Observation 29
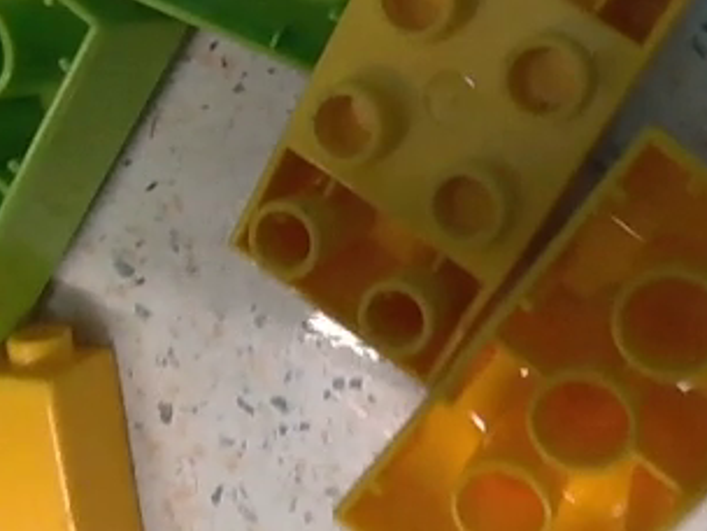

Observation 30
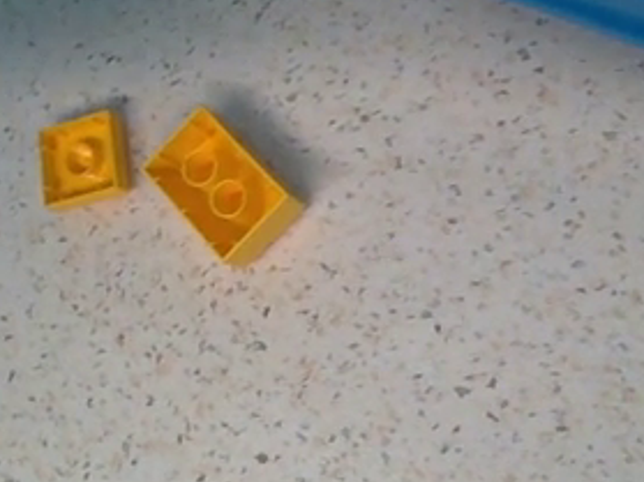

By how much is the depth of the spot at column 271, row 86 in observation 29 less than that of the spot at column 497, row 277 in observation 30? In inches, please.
6.5

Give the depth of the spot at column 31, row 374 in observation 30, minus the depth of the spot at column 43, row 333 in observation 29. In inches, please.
7.6

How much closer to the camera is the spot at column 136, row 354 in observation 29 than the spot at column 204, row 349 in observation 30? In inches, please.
6.7

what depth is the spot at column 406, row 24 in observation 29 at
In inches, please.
3.9

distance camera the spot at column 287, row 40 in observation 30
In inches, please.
13.0

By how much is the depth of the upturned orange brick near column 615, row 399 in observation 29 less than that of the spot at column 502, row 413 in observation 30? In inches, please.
7.3

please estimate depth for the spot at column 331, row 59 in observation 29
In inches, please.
4.1

